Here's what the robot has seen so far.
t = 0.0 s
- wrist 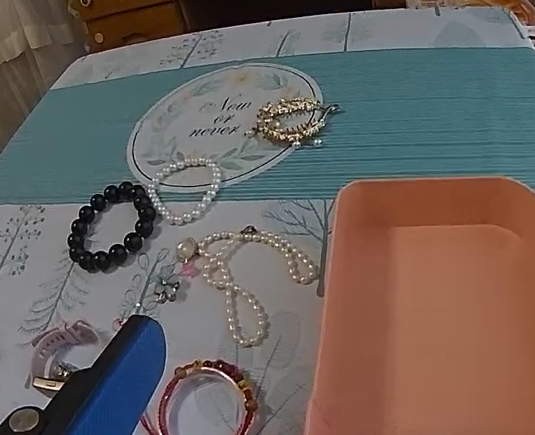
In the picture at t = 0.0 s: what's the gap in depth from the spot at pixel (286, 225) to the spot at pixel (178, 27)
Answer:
by 0.800 m
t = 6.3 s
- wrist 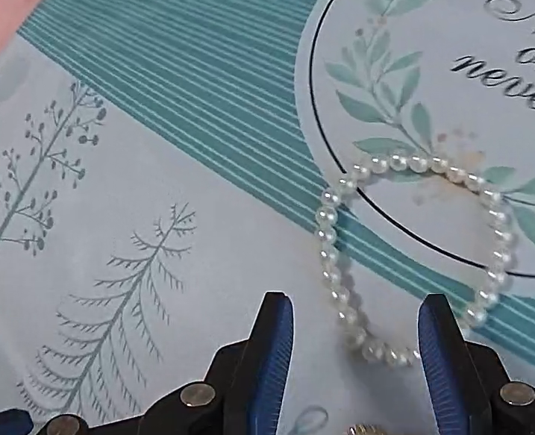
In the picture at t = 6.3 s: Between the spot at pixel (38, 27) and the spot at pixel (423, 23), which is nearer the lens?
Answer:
The spot at pixel (423, 23) is closer.
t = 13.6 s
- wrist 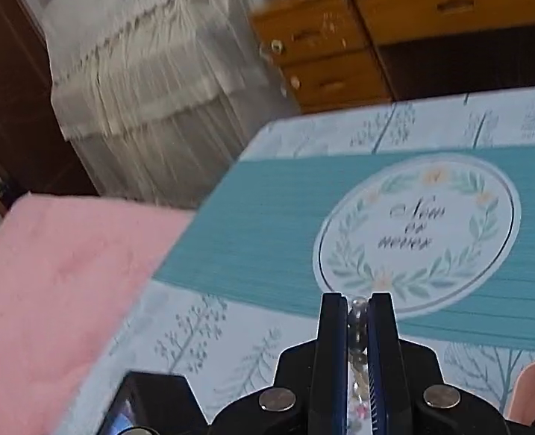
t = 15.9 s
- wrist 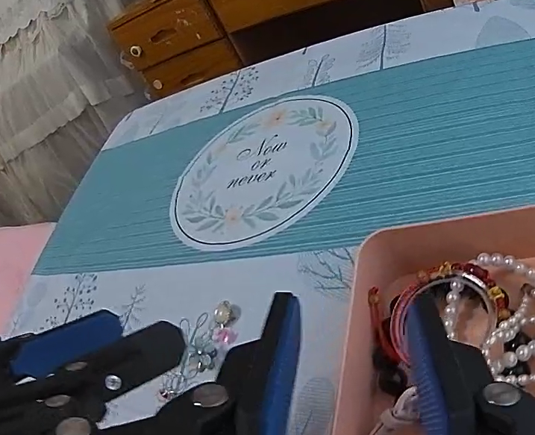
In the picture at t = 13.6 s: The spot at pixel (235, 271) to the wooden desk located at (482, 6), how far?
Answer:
Estimated: 0.765 m.
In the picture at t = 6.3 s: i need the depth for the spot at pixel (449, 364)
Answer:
Its depth is about 0.085 m.
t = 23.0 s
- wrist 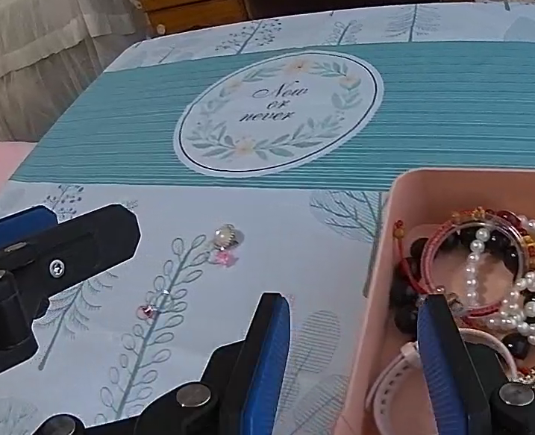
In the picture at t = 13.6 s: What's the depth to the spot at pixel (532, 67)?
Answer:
That's 0.851 m.
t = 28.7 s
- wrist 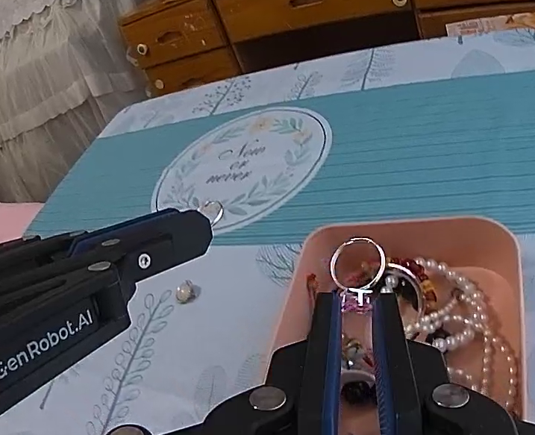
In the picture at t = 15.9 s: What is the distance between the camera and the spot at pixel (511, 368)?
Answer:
The depth is 0.185 m.
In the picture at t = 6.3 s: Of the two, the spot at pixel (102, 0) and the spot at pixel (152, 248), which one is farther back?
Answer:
The spot at pixel (102, 0).
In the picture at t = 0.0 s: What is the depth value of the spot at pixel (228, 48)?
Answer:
Estimated at 0.556 m.
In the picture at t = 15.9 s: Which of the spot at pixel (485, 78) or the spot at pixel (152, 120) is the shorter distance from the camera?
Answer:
the spot at pixel (485, 78)
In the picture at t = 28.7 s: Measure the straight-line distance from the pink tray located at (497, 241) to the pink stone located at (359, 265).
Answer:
Estimated: 0.089 m.
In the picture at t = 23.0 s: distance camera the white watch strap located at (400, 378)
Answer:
Roughly 0.195 m.
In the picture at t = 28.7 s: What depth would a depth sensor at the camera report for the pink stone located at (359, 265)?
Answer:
It's 0.286 m away.
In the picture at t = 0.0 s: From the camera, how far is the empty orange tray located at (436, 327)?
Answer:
Approximately 0.248 m.
